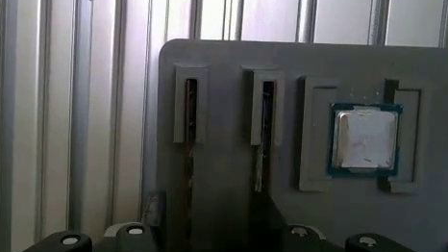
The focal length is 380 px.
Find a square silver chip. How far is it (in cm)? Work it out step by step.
Pixel: (365, 129)
Edges: (332, 137), (396, 141)
Span in pixels = √((396 - 332)² + (141 - 137)²) = 64 px
Real span ≈ 3.2 cm
Distance from the camera = focal length × real span / span in pixels = 380 × 3.2 / 64 = 19.0 cm
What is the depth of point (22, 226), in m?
0.210
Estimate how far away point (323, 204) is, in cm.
20.3
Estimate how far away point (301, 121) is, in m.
0.195
